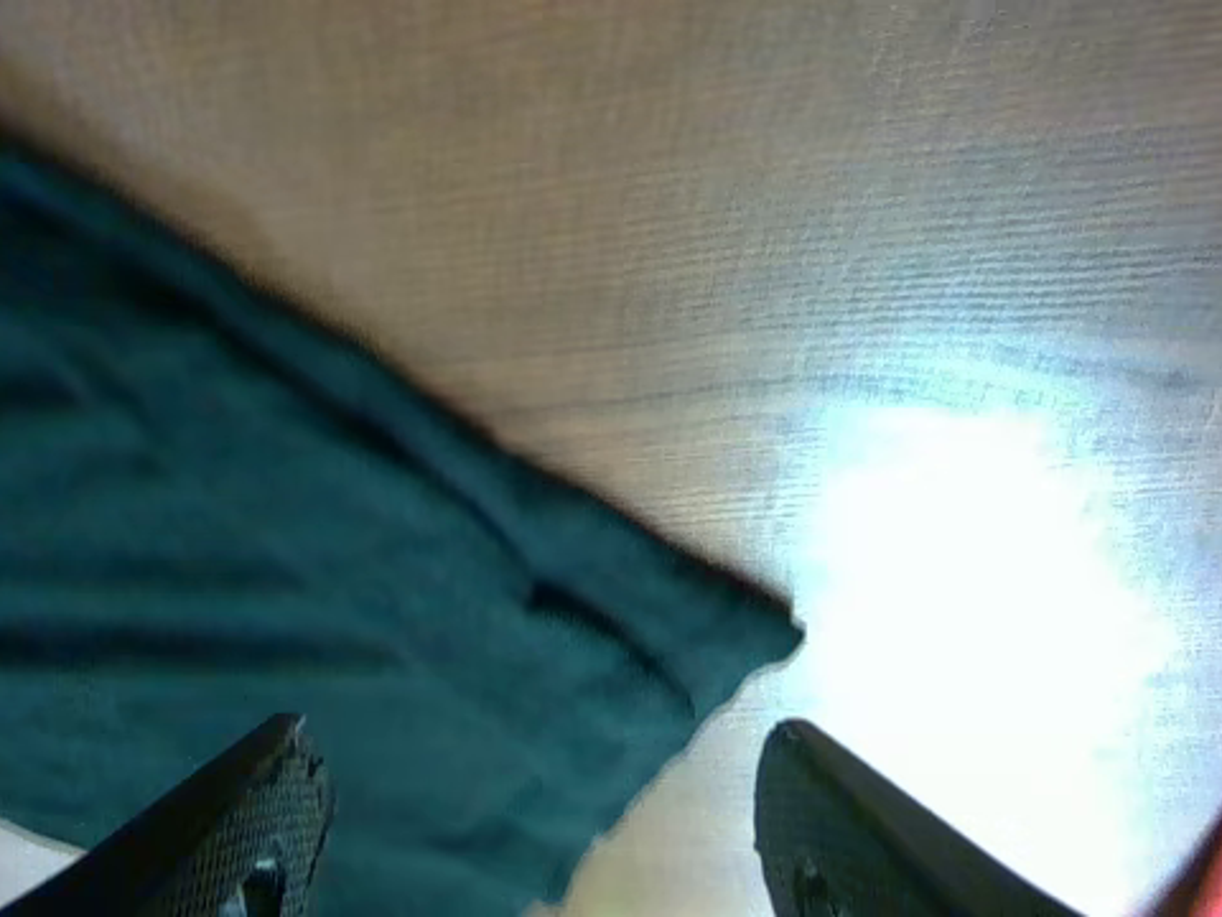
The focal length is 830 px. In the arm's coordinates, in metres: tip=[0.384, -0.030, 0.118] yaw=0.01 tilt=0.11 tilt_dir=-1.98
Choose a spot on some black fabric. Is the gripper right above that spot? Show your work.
Black fabric: at (120, 531)
Spot straight below the gripper: (561, 337)
Offset right in the picture ~ -0.130 m
Offset up in the picture ~ -0.066 m
Picture right, in the arm's axes = (cos(yaw), sin(yaw)) = (cos(0.01), sin(0.01)) = (1.000, 0.010)
Picture up, in the arm's axes = (-sin(yaw), cos(yaw)) = (-0.010, 1.000)
Move = offset right * picture right + offset up * picture up = -0.130 * (1.000, 0.010) + (-0.066) * (-0.010, 1.000) = (-0.129, -0.067) m
Target = tip + move = (0.384, -0.030) + (-0.129, -0.067) = (0.255, -0.097) m
Length of the move = sqrt((-0.129)**2 + (-0.067)**2) = 0.145 m
Lined up (within 0.02 m)? 0.145 >= 0.02, so no
